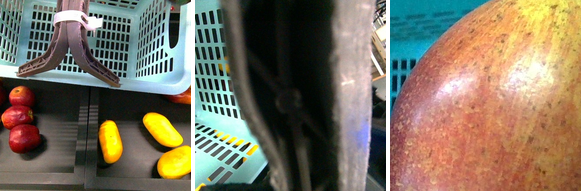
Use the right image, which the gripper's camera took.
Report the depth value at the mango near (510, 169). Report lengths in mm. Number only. 61
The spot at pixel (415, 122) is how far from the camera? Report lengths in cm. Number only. 6.8
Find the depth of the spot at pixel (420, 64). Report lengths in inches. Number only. 3.0
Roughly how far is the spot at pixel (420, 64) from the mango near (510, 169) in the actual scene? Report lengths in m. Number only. 0.032
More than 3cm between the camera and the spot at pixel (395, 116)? Yes
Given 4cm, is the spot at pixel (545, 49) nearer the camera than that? No
